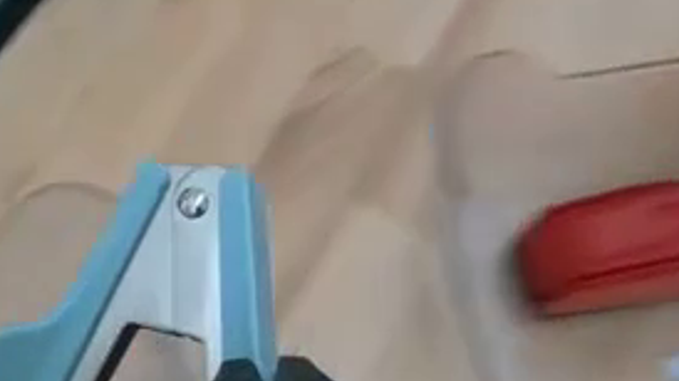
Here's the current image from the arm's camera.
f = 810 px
the steel rivet at (194, 201) camera distance (meters) = 0.124
the point at (313, 43) camera distance (meters) = 0.427
the point at (667, 147) camera distance (meters) = 0.418
the point at (452, 122) camera distance (meters) = 0.413
the point at (125, 55) camera distance (meters) = 0.414
the point at (55, 379) camera distance (meters) = 0.119
